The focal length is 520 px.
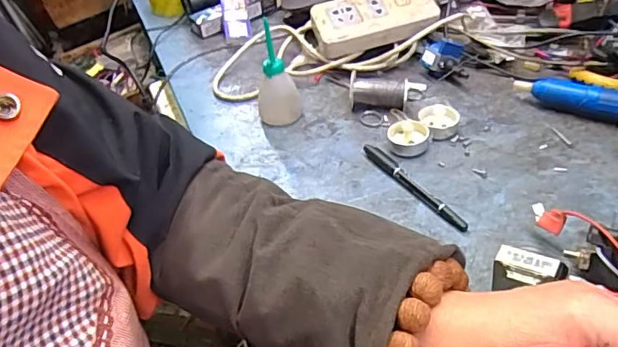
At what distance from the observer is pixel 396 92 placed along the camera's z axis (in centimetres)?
57.6

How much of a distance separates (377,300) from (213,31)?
2.008ft

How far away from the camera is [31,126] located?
207 mm

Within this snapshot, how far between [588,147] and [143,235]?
413 millimetres

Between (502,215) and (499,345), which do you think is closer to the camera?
(499,345)

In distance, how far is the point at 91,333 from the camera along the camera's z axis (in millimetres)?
271

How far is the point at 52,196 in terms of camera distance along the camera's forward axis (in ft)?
0.955

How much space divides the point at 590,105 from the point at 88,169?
1.556 feet

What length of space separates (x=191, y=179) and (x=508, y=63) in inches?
16.81

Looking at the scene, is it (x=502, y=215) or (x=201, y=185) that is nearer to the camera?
(x=201, y=185)

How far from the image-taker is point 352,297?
284 mm

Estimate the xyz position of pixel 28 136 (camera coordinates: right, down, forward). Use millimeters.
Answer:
(-109, -15, 205)

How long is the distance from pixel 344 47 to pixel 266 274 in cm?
40.0

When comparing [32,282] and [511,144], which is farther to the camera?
[511,144]

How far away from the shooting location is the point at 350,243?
317 millimetres

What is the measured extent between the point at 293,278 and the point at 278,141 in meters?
0.274

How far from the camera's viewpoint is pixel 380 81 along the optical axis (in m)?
0.581

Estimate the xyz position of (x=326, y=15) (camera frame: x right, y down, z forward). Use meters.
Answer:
(0.022, -0.197, 0.652)

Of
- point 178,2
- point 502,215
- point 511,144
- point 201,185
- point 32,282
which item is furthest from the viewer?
point 178,2

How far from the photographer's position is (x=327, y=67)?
2.148ft

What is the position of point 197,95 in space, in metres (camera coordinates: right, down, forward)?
(-0.142, -0.100, 0.669)

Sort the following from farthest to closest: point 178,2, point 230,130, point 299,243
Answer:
point 178,2
point 230,130
point 299,243

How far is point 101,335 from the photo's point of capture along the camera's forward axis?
0.902 ft
